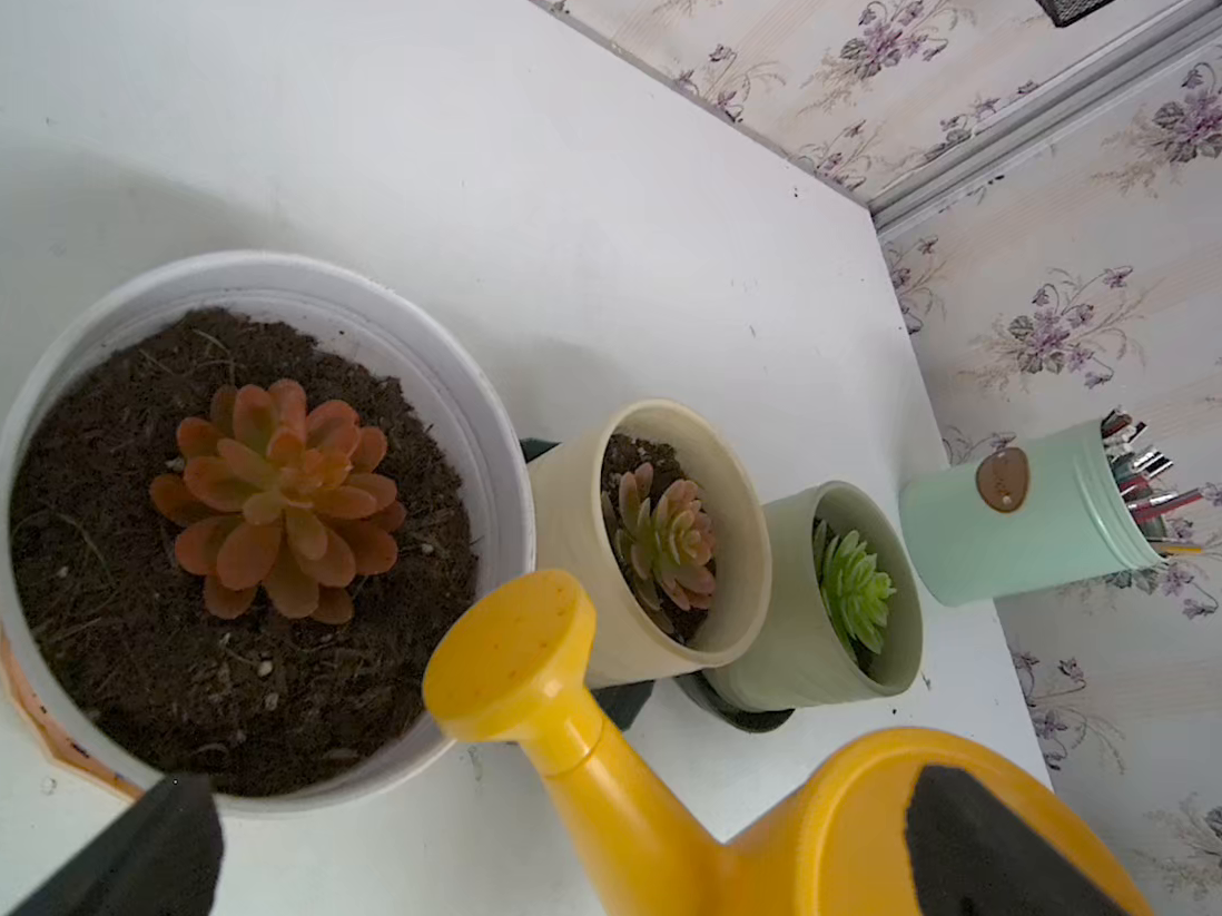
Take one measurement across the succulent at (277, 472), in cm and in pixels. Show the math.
Real size: about 5.4 cm
Endpoints: (272, 602), (282, 381)
Apparent size = sqrt((282 - 272)^2 + (602 - 381)^2) = 221 px
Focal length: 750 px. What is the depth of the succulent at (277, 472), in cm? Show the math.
Distance from the camera = focal length * real size / apparent size = 750 * 5.4 / 221 = 18.3 cm
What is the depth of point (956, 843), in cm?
8.5
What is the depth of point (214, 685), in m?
0.18
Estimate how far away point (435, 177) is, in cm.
42.7
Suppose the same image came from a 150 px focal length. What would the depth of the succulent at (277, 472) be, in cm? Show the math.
Distance from the camera = focal length * real size / apparent size = 150 * 5.4 / 221 = 3.7 cm
